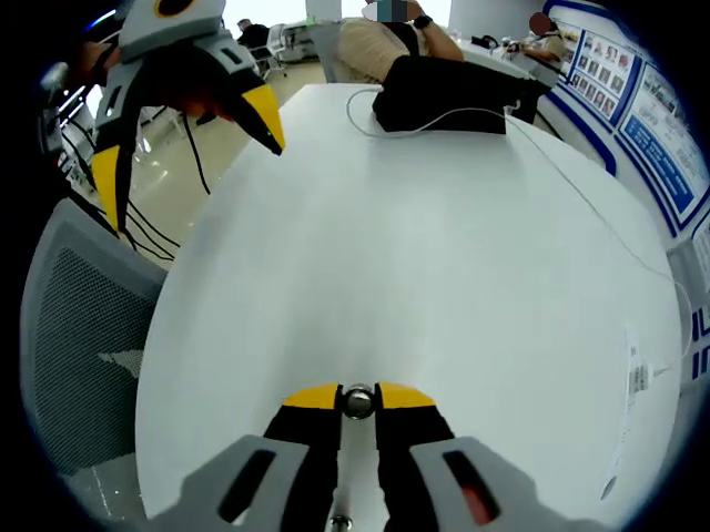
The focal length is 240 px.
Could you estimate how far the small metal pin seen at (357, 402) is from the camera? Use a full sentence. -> The small metal pin seen at (357, 402) lies at roughly 100 mm from the camera.
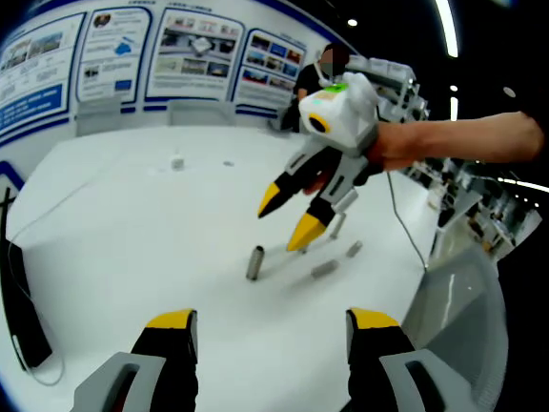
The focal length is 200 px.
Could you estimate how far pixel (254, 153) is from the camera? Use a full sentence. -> Pixel (254, 153) lies at roughly 778 mm from the camera.
